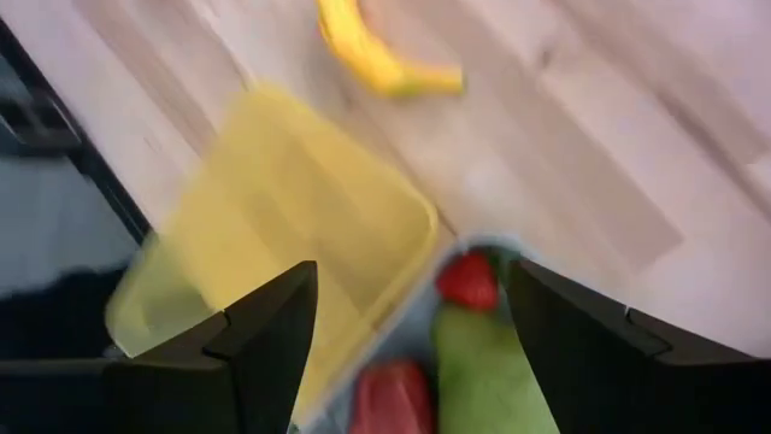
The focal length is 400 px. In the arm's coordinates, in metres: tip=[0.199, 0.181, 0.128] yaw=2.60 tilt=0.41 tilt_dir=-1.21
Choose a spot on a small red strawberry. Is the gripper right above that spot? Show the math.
Small red strawberry: pixel (468, 281)
Going straight down, the gripper lands at: (474, 221)
Gap right in the picture ≈ 0.000 m
Gap up in the picture ≈ -0.029 m
Picture right, in the arm's axes = (cos(yaw), sin(yaw)) = (cos(2.60), sin(2.60)) = (-0.857, 0.516)
Picture up, in the arm's axes = (-sin(yaw), cos(yaw)) = (-0.516, -0.857)
Move = gap right × picture right + gap up × picture up = 0.000 × (-0.857, 0.516) + (-0.029) × (-0.516, -0.857) = (0.015, 0.025) m
Goal = tip + move = (0.199, 0.181) + (0.015, 0.025) = (0.214, 0.206) m
Length of the move = √(0.015² + 0.025²) = 0.029 m
Lined up (within 0.02 m)? 0.029 ≥ 0.02, so no
